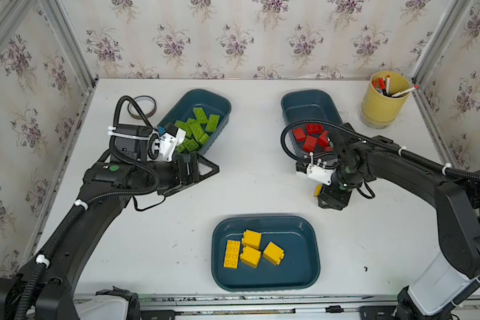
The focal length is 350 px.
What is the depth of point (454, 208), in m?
0.47
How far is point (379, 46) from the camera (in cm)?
120.0
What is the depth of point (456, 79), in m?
1.11
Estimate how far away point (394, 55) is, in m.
1.22
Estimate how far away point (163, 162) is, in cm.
71.5
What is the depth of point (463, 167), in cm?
106.5
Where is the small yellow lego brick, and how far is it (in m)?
(250, 256), 0.822 m
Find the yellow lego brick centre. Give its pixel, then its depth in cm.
(251, 237), 85.1 cm
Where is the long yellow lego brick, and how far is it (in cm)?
(232, 248), 84.7 cm
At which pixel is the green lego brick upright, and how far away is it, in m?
(211, 124), 1.095 m
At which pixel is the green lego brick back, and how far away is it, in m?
(199, 112), 1.122 m
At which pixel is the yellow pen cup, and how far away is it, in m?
(378, 108), 1.025 m
